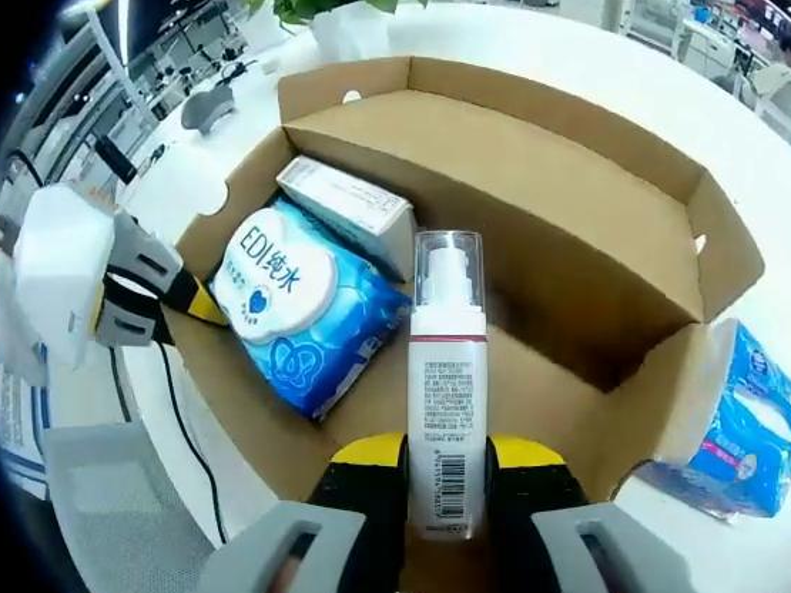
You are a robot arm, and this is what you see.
Input: Along the viewing direction, how far away is the white table near <557, 60>?
Output: Approximately 345 mm
Input: Edge to edge, how wide is the bottle near <446, 367>?
Output: Approximately 27 mm
Input: The bottle near <446, 367> to the white table near <557, 60>, how far?
Output: Approximately 521 mm
Input: How far back from the lens is the bottle near <446, 367>?
Output: Approximately 98 mm
